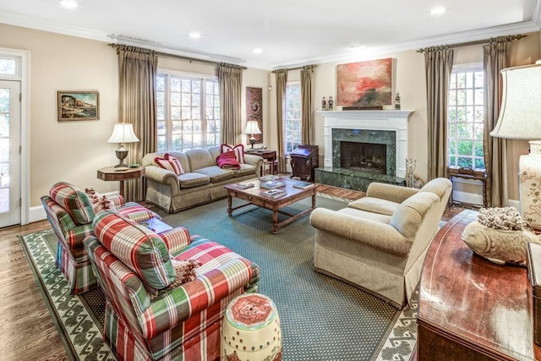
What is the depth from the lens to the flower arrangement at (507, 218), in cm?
141.2
